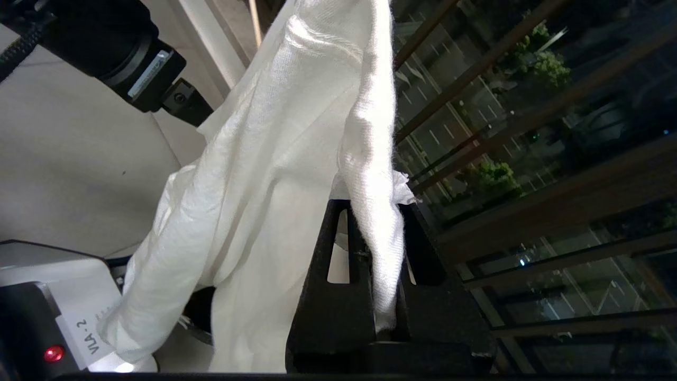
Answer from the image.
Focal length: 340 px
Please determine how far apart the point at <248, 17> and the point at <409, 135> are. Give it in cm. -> 67.8
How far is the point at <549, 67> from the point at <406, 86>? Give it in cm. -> 29.3
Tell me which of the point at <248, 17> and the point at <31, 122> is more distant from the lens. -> point at <248, 17>
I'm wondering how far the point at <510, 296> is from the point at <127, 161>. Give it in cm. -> 105.2
